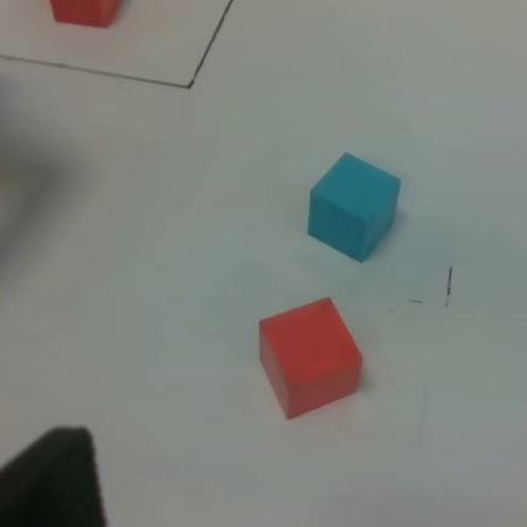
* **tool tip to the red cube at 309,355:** 23.3 centimetres
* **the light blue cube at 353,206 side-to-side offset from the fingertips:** 2.4 centimetres to the right
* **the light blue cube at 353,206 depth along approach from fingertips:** 29.4 centimetres
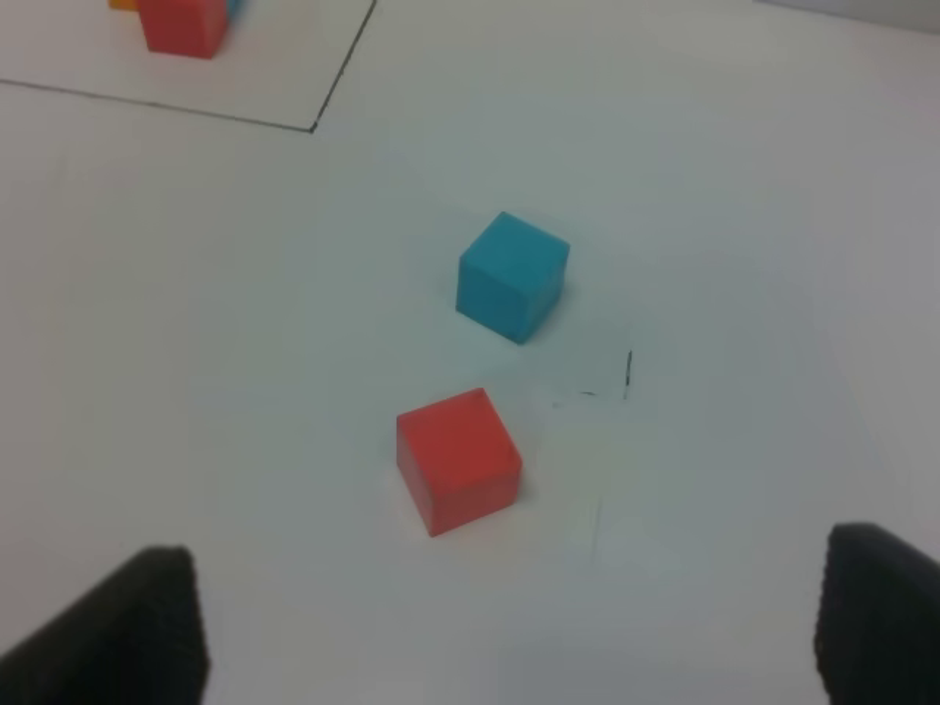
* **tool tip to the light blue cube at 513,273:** 30.1 centimetres
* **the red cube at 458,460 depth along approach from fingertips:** 21.1 centimetres
